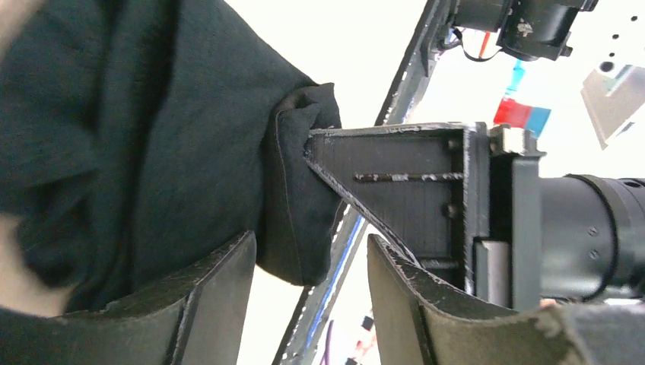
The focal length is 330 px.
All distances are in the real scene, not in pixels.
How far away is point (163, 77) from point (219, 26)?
0.090 ft

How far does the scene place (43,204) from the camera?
84 millimetres

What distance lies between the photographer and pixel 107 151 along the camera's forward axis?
93 mm

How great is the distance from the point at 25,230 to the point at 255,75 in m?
0.089

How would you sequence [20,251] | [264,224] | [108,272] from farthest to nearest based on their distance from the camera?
1. [264,224]
2. [108,272]
3. [20,251]

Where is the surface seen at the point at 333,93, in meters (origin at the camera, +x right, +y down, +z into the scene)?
(0.004, -0.047, 0.171)

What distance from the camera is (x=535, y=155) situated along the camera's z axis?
12.2 centimetres

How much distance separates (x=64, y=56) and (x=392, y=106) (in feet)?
1.064

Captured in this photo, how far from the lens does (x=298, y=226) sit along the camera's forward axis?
15.2cm

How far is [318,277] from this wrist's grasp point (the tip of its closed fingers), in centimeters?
3.1

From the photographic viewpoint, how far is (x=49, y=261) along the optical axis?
91 millimetres

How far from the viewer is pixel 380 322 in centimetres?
11.0

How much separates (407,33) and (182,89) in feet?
0.933

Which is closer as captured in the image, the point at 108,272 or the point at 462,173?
the point at 108,272

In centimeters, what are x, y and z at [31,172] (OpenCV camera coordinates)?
(-7.0, -0.3, 7.7)

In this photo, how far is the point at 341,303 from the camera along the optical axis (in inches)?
18.85

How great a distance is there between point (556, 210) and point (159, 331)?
0.490 ft

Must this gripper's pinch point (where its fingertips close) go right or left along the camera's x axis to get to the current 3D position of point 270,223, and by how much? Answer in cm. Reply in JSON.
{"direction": "left", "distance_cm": 1.9}

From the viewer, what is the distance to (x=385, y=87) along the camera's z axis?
32.6 centimetres

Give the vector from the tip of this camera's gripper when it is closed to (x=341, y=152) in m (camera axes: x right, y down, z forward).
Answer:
(0.014, -0.039, 0.007)

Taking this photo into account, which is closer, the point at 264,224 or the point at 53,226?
the point at 53,226

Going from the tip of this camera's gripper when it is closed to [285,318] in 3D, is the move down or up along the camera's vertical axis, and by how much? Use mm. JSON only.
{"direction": "down", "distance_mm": 100}

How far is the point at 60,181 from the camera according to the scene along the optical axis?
8.5cm

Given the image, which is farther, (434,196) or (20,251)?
(434,196)

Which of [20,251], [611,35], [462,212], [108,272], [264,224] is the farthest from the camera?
[611,35]

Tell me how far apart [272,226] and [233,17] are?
0.291ft

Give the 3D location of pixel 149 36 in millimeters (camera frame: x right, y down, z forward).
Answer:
(-50, -42, 92)
